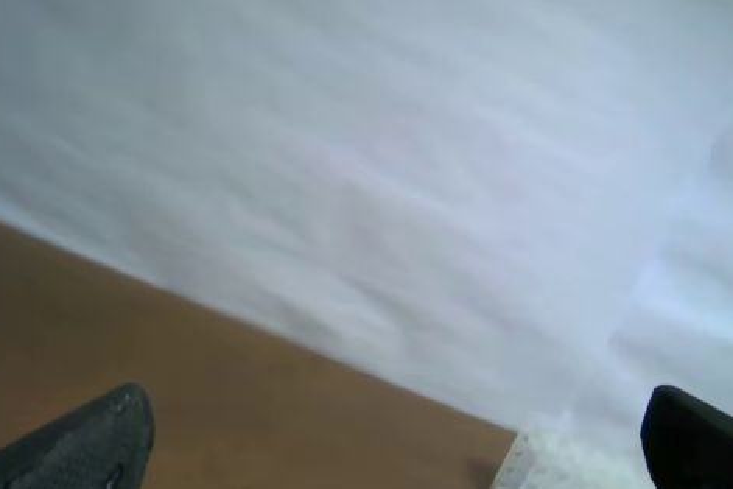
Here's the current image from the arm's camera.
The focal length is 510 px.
Query: Figure out the distance from the fingertips to the rack near (557, 464).
1) 1.993 m 2) 0.435 m 3) 0.931 m 4) 4.265 m
Result: 2
